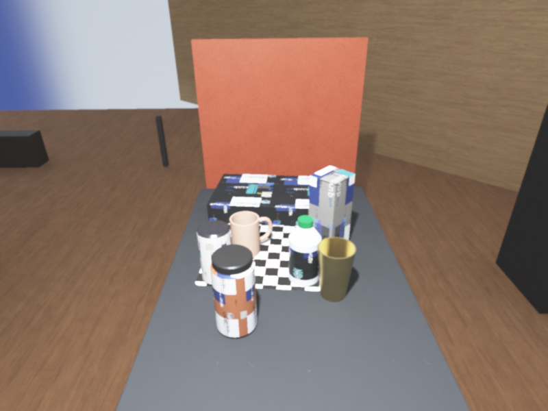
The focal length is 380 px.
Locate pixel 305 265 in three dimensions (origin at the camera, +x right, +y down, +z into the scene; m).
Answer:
(0.063, 0.119, 0.750)

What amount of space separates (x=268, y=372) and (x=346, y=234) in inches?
15.07

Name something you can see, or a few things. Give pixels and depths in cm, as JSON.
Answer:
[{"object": "jar", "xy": [234, 290], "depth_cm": 60.2}, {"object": "bottle", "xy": [303, 253], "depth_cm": 73.6}, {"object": "box", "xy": [331, 201], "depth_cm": 78.9}]

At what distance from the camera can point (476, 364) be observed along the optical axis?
4.881 feet

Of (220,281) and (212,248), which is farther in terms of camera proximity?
(212,248)

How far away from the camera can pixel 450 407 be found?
0.540 metres

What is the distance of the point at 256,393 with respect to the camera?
1.847ft

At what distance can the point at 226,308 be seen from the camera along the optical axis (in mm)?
622

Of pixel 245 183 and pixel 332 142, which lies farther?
pixel 332 142

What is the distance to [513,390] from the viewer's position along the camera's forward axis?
138.7 centimetres

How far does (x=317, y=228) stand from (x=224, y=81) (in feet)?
2.006

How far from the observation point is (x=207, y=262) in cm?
75.0

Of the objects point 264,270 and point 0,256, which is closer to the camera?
point 264,270

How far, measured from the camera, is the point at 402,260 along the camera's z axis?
209.0cm

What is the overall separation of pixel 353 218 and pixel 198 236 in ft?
1.493

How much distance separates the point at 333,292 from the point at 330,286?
0.016 m

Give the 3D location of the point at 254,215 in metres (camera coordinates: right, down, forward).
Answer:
(-0.045, 0.023, 0.866)

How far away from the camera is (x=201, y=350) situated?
63.4cm
